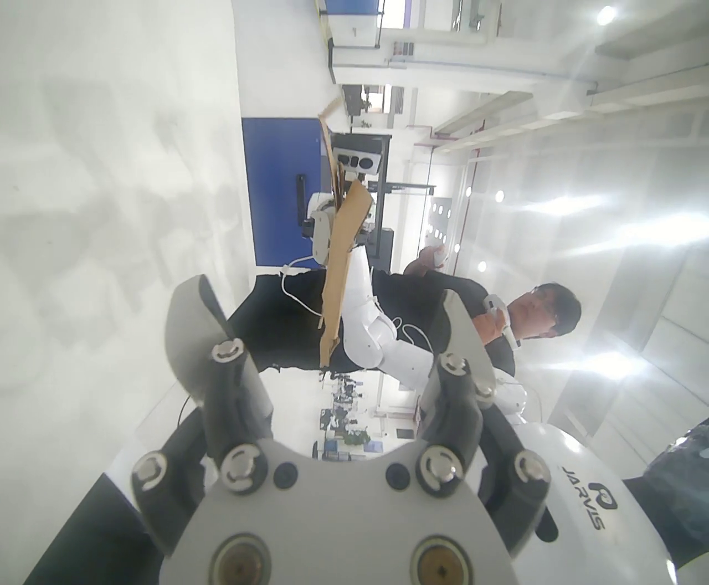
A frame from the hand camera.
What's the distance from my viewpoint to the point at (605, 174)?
157.5 in.
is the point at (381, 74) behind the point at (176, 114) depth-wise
Yes.
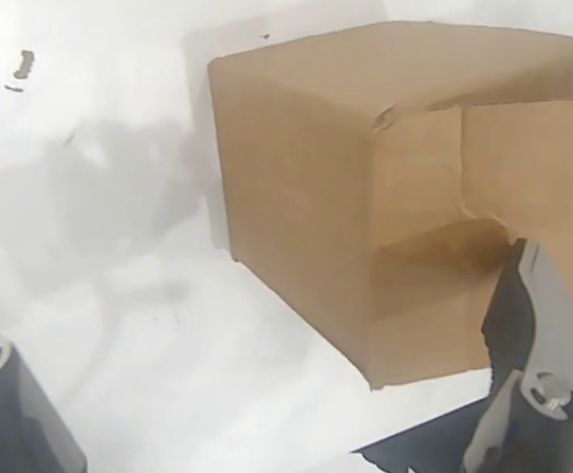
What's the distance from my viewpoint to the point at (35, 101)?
5.3 in.
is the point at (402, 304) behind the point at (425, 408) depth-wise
No.
